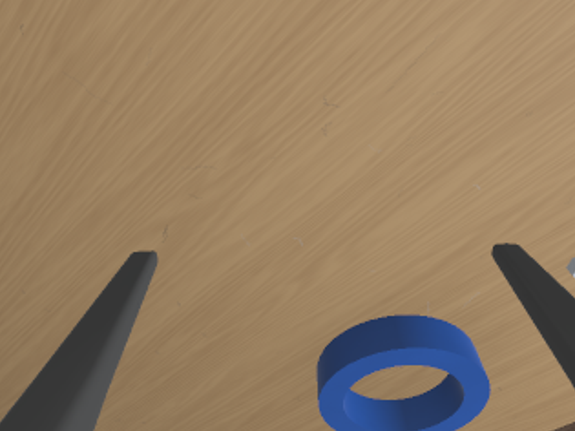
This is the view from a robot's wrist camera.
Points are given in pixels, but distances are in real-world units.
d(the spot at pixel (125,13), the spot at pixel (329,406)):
9.6in.
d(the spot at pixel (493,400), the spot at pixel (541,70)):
9.6in.
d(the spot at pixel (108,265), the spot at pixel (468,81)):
8.0in.
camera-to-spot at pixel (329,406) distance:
10.6in.
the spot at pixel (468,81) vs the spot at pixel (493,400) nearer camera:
The spot at pixel (468,81).
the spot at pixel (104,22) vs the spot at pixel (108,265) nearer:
The spot at pixel (104,22).
